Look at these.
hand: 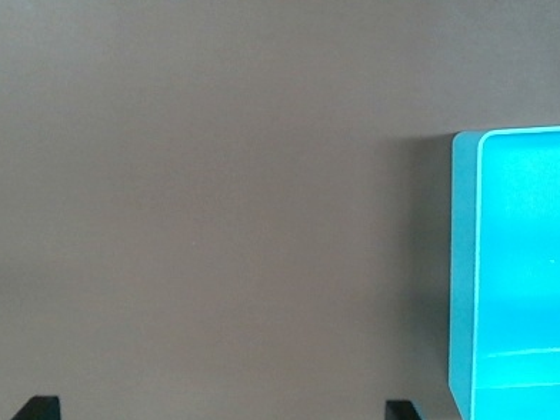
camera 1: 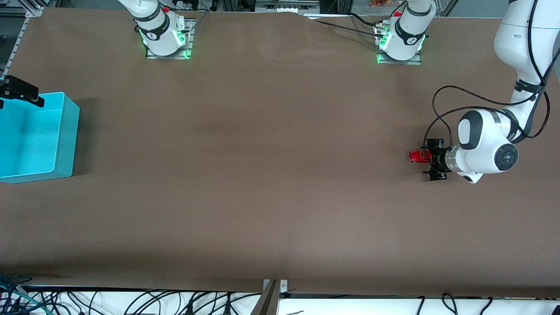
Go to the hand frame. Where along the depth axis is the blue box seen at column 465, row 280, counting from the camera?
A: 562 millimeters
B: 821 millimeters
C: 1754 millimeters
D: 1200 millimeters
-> A
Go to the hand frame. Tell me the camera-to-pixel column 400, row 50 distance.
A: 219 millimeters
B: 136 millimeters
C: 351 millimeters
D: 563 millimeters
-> D
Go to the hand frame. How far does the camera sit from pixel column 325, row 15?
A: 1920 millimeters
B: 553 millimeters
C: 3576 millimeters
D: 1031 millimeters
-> B
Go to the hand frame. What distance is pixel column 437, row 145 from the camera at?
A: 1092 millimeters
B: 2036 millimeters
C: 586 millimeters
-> C
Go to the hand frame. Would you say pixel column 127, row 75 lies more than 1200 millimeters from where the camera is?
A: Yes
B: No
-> B
